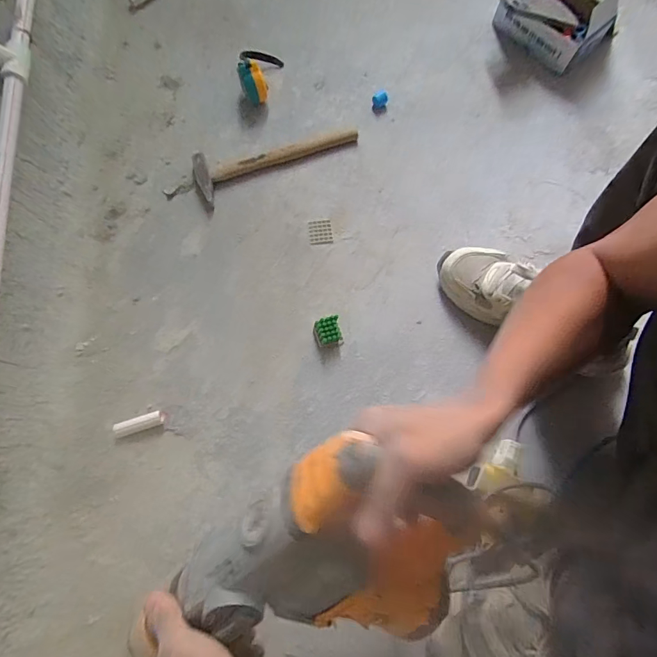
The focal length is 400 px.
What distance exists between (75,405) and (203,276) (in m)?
0.272

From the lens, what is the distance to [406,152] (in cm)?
72.6

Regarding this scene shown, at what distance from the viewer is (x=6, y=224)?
1.735ft

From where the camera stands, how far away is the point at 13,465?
0.517 meters

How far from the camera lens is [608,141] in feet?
2.377

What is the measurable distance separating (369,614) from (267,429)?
289mm

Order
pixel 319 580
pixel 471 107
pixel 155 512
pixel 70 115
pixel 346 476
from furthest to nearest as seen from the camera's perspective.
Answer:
pixel 471 107 → pixel 70 115 → pixel 155 512 → pixel 319 580 → pixel 346 476

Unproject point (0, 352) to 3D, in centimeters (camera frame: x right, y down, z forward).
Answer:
(-41.7, 3.1, 50.5)

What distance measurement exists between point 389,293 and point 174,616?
496mm

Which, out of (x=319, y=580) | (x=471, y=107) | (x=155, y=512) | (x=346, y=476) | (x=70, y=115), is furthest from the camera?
(x=471, y=107)

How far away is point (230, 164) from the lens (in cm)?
69.1

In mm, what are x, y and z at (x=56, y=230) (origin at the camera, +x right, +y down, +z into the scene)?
(-428, -155, 625)

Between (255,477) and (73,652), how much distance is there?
305 mm

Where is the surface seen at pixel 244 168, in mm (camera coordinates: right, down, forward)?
(-146, -278, 688)

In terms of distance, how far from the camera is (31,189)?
1.939 feet

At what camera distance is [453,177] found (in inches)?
28.14

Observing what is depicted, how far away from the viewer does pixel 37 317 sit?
567 mm

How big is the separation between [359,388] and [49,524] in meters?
0.464

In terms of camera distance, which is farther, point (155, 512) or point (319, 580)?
point (155, 512)

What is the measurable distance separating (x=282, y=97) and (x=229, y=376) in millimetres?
530

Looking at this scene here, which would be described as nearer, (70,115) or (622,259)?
(622,259)

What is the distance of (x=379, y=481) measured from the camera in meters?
0.279

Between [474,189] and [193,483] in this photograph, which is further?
[474,189]
